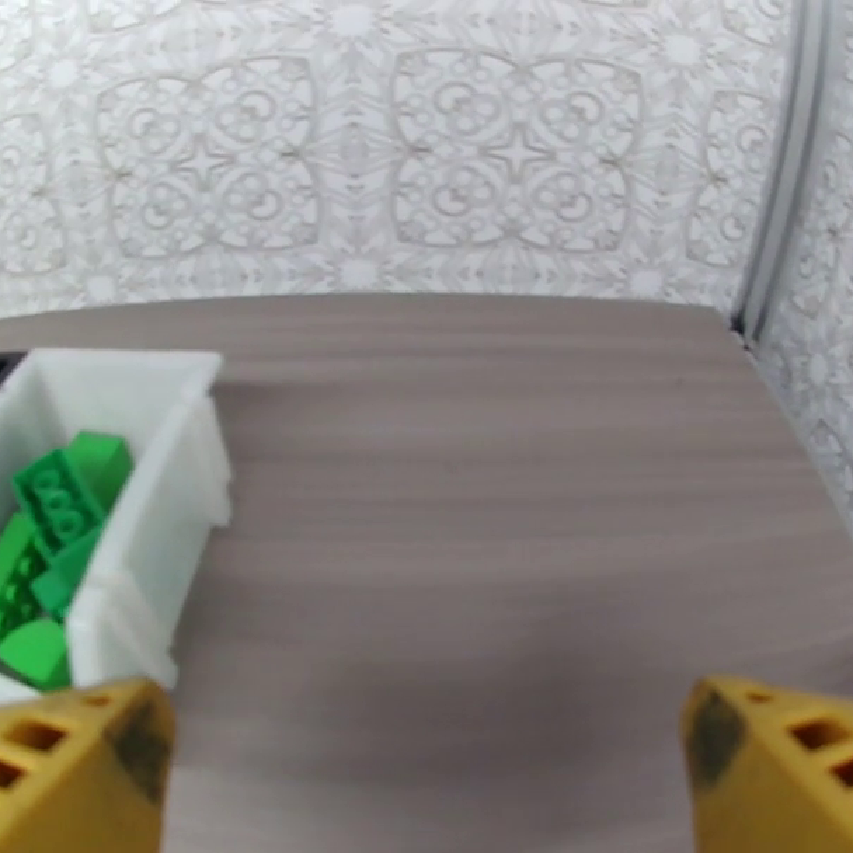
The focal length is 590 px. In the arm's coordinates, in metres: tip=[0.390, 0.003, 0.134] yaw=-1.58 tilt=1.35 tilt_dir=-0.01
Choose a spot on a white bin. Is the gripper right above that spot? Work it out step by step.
White bin: at (149, 397)
Going straight down, the gripper lands at: (445, 836)
Offset right in the image ~ -0.139 m
Offset up in the image ~ 0.169 m
Image right, in the arm's axes = (cos(yaw), sin(yaw)) = (cos(-1.58), sin(-1.58)) = (-0.009, -1.000)
Image up, in the arm's axes = (-sin(yaw), cos(yaw)) = (1.000, -0.009)
Move = offset right * image right + offset up * image up = -0.139 * (-0.009, -1.000) + 0.169 * (1.000, -0.009) = (0.170, 0.137) m
New position = tip + move = (0.390, 0.003) + (0.170, 0.137) = (0.560, 0.140) m
Distance to move = sqrt(0.170**2 + 0.137**2) = 0.218 m
Lined up (within 0.02 m)? 0.218 >= 0.02, so no
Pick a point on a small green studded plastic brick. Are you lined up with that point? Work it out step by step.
Small green studded plastic brick: at (0, 602)
Going straight down, the gripper lands at: (445, 836)
Offset right in the image ~ -0.192 m
Offset up in the image ~ 0.060 m
Image right, in the arm's axes = (cos(yaw), sin(yaw)) = (cos(-1.58), sin(-1.58)) = (-0.009, -1.000)
Image up, in the arm's axes = (-sin(yaw), cos(yaw)) = (1.000, -0.009)
Move = offset right * image right + offset up * image up = -0.192 * (-0.009, -1.000) + 0.060 * (1.000, -0.009) = (0.062, 0.191) m
New position = tip + move = (0.390, 0.003) + (0.062, 0.191) = (0.452, 0.194) m
Distance to move = sqrt(0.062**2 + 0.191**2) = 0.201 m
Lined up (within 0.02 m)? 0.201 >= 0.02, so no
